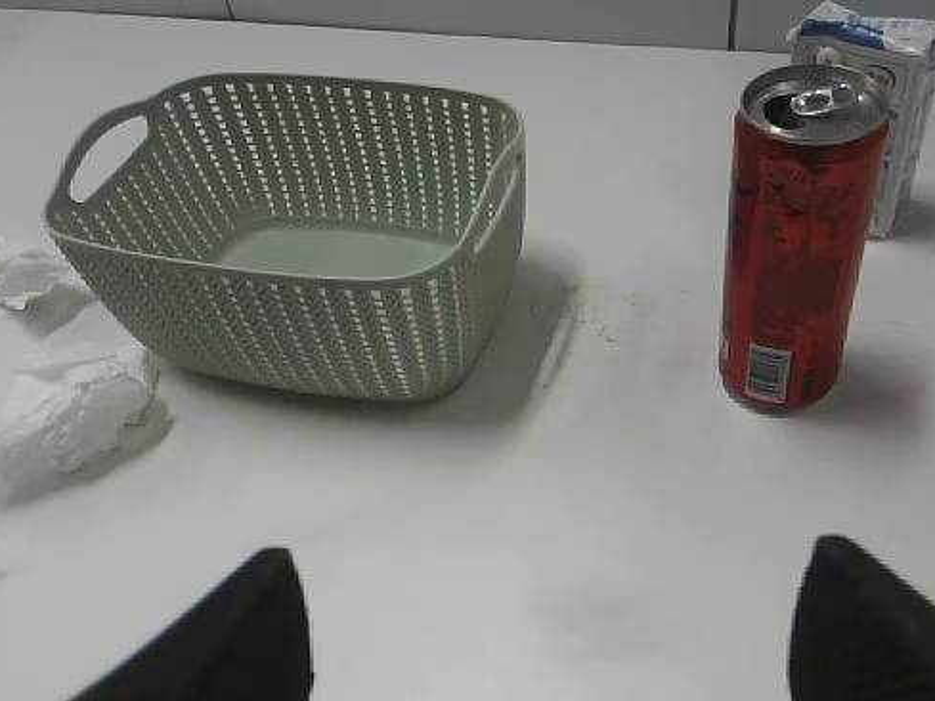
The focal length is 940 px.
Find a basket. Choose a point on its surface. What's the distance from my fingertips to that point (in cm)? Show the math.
Where the fingertips would meet: pixel (553, 620), depth ≈ 12.1 cm
Basket: pixel (301, 233), depth ≈ 54.2 cm
Ahead = object depth − fingertip depth = 54.2 − 12.1 = 42.1 cm
Right of the fingertips ≈ -14.9 cm
Down from the fingertips ≈ -13.5 cm
Distance = √(ahead² + right² + down²) = √(42.1² + (-14.9)² + (-13.5)²) = 46.7 cm
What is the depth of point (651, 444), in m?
0.42
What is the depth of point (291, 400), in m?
0.46
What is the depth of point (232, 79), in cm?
49.1
